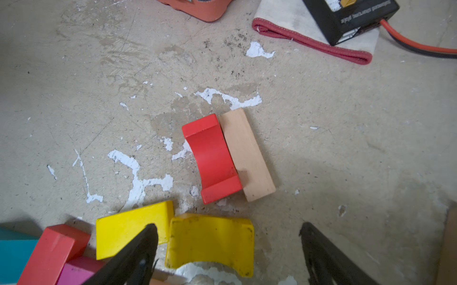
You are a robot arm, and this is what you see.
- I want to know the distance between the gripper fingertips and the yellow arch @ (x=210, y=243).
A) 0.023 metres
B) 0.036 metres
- B)
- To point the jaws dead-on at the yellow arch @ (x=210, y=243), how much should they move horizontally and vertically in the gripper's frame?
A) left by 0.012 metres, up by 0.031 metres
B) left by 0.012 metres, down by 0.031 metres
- B)
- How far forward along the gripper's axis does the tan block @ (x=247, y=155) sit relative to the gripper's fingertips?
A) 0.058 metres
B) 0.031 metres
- A)
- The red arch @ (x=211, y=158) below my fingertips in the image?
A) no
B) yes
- A)
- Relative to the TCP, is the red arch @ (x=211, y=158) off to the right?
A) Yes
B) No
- B)
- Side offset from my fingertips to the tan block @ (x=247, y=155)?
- Right by 0.018 metres.
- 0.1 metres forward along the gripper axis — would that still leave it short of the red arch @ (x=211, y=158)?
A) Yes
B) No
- B)
